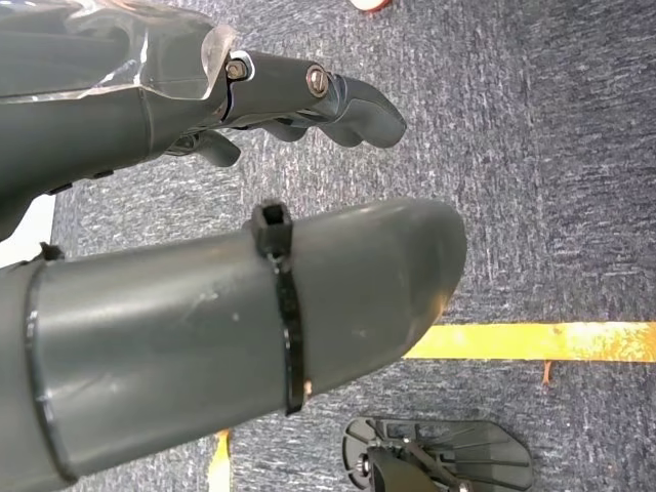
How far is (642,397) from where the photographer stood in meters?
0.51

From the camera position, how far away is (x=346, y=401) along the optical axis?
0.64 m

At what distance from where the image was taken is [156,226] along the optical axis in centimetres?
86.8

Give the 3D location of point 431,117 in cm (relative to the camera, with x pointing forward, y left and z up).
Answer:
(67.2, -15.1, 19.1)

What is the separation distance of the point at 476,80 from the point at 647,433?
0.48 m

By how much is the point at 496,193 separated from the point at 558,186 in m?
0.07

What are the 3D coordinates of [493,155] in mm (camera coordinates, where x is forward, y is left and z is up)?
(623, -224, 123)

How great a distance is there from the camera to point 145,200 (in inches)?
35.27

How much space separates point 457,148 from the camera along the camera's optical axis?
25.44 inches

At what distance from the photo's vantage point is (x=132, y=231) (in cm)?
89.4

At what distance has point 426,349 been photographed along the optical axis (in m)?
0.61

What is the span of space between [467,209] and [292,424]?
16.05 inches

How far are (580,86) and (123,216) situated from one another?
838 mm

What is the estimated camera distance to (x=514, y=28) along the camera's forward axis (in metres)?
0.65

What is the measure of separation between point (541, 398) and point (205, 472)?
20.83 inches

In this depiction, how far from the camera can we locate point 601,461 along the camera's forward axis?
51.0 cm

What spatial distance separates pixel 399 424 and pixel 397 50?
1.848 feet

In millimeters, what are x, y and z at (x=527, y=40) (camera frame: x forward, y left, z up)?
(635, -274, 284)
